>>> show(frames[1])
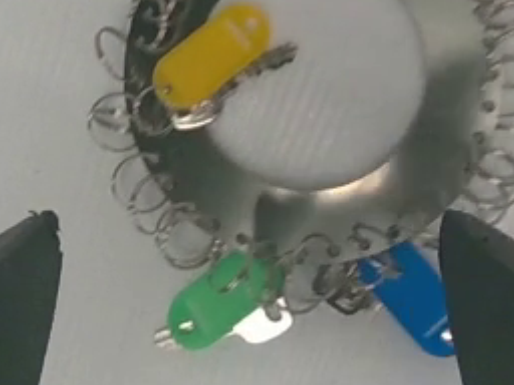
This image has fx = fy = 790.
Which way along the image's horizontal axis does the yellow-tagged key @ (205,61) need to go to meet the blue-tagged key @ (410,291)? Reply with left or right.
right

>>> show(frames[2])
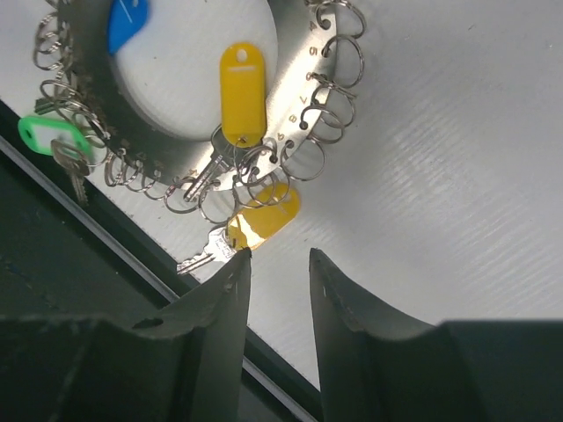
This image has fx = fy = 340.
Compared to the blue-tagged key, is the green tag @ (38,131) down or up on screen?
down

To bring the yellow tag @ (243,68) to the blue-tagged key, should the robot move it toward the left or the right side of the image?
left

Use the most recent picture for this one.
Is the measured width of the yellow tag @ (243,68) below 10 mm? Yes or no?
no

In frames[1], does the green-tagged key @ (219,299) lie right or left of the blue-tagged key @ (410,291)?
left

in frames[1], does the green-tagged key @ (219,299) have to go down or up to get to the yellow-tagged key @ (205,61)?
up

